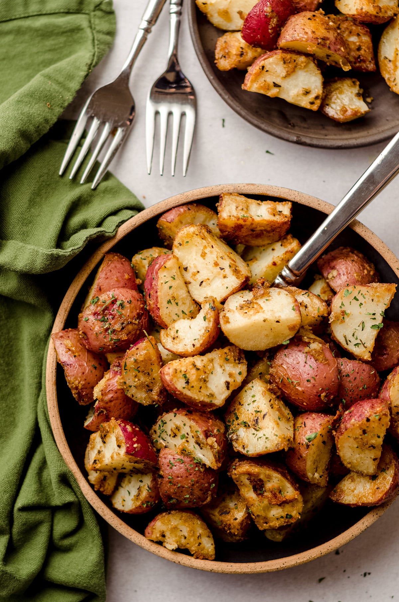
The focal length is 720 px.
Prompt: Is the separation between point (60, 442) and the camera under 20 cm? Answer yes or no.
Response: no

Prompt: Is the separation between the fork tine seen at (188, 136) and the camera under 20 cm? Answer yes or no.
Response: no

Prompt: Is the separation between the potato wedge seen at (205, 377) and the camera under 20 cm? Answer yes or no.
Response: no

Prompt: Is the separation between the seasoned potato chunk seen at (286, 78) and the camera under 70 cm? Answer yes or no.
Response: yes

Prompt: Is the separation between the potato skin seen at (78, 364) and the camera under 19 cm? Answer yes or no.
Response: no

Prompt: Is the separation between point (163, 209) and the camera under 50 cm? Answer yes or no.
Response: yes

